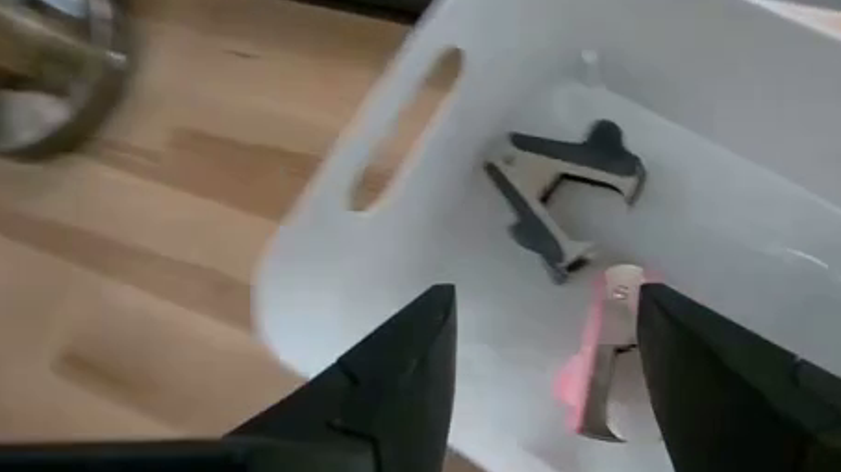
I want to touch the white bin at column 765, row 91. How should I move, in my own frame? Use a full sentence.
Using the gripper's own axes, the move from the fingertips to the white bin at column 765, row 91 is 2.6 in right, 1.0 in up and 3.0 in forward.
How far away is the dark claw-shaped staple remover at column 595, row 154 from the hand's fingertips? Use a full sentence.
The distance from the fingertips to the dark claw-shaped staple remover at column 595, row 154 is 3.8 in.
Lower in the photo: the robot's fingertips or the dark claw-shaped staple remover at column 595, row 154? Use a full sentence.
In the photo, the robot's fingertips appear lower than the dark claw-shaped staple remover at column 595, row 154.
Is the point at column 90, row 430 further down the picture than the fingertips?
Yes.
